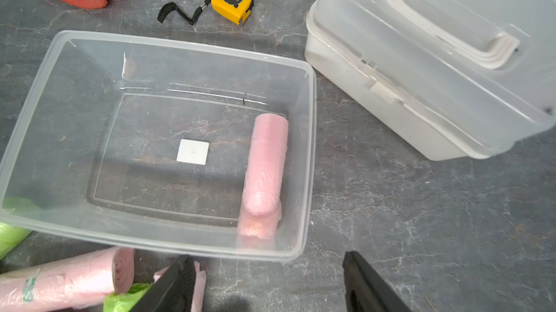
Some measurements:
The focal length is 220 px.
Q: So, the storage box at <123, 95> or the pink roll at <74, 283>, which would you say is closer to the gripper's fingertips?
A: pink roll
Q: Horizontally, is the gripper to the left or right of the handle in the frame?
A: left
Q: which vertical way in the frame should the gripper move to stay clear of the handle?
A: down
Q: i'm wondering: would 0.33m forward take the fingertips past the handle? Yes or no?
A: yes
